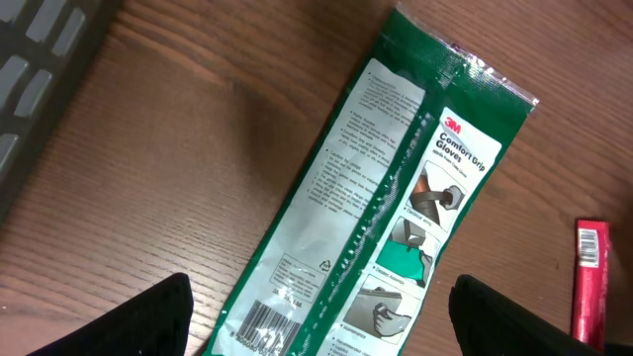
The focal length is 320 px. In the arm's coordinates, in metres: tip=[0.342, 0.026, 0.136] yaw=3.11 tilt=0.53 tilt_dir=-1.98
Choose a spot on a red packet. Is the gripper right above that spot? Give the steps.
Red packet: at (591, 243)
Going straight down, the gripper lands at: (277, 231)
Error right in the picture ≈ 0.287 m
Error up in the picture ≈ -0.016 m
Picture right, in the arm's axes = (cos(yaw), sin(yaw)) = (cos(3.11), sin(3.11)) = (-1.000, 0.032)
Picture up, in the arm's axes = (-sin(yaw), cos(yaw)) = (-0.032, -1.000)
Move = error right × picture right + error up × picture up = 0.287 × (-1.000, 0.032) + (-0.016) × (-0.032, -1.000) = (-0.286, 0.025) m
New position = tip + move = (0.342, 0.026) + (-0.286, 0.025) = (0.056, 0.051) m
Distance to move = √((-0.286)² + 0.025²) = 0.287 m
Lined up (within 0.02 m)? 0.287 ≥ 0.02, so no
